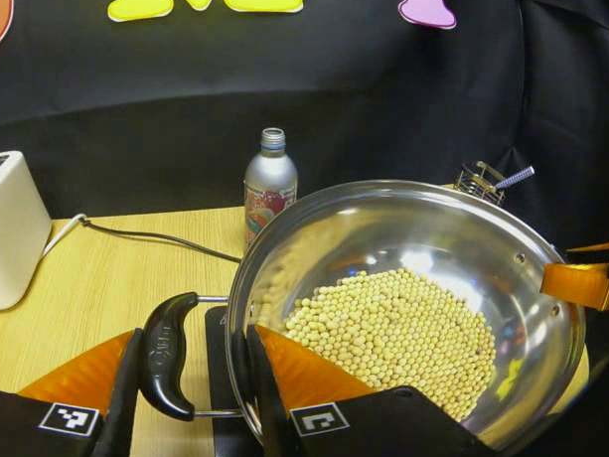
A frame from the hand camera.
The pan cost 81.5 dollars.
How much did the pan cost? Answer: The pan cost 81.5 dollars.
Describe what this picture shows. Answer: A robot gripper with orange fingers reaches toward the black handle of a large metal pan holding pale yellow beans, on a wooden table with a silver bottle and a black cloth behind.
the spot at pixel <89, 18> vs the pot located at <415, 301>, which is further away Answer: spot at pixel <89, 18>
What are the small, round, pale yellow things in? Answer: They are in a shiny metal pan.
Is it the case that the spot at pixel <471, 239> lies farther from the camera than the bottle located at <269, 187>? Return a boolean. Answer: False
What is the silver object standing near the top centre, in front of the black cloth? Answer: It is a silver bottle with a colourful label and no cap.
